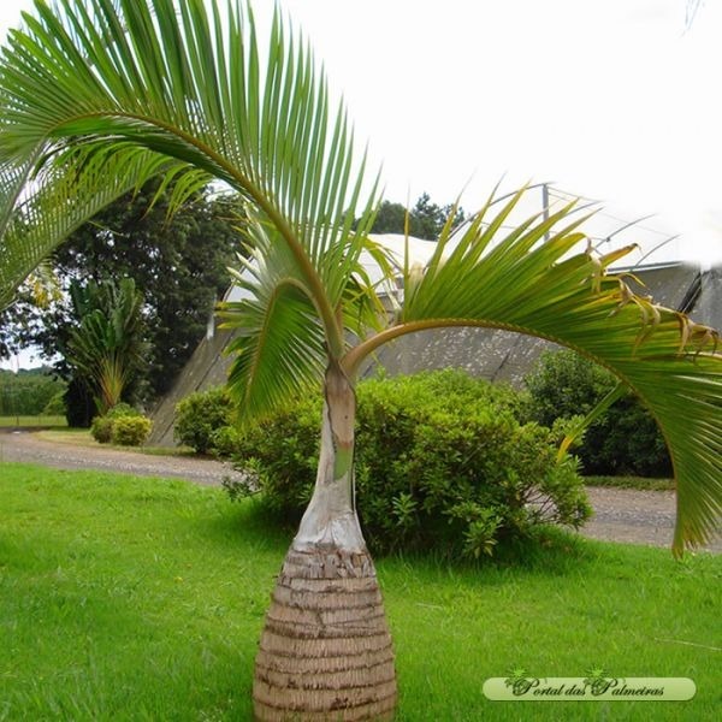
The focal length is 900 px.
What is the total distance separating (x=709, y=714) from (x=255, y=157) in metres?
2.46

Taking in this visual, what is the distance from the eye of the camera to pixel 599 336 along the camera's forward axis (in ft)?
8.74

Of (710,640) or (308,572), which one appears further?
(710,640)

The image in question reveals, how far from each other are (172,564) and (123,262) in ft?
72.3

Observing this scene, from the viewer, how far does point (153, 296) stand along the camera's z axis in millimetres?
27031

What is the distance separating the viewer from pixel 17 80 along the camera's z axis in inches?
105

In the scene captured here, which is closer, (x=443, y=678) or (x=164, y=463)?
(x=443, y=678)

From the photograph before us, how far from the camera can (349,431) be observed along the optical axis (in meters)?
2.88

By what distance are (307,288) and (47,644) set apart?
6.89ft

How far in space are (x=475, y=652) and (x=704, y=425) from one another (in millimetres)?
1696

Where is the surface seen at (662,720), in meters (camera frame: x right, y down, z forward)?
(1.04, 1.24, 3.11)

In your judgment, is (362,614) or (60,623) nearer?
(362,614)

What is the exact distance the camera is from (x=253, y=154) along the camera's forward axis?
105 inches

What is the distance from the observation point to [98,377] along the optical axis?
2212 centimetres

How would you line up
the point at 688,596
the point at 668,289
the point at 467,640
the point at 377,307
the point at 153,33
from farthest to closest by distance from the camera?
the point at 668,289 > the point at 688,596 > the point at 467,640 > the point at 377,307 > the point at 153,33

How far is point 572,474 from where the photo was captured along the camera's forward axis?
580 cm

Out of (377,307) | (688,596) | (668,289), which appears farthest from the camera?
(668,289)

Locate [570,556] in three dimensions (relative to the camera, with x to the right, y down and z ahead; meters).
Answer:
(1.37, 1.27, 5.85)

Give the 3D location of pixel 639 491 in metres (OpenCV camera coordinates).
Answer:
(3.10, 1.45, 10.02)

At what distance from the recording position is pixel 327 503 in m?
2.83

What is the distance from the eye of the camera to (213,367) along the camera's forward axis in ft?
68.7

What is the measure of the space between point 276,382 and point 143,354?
1981 cm

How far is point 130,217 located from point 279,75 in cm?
2425
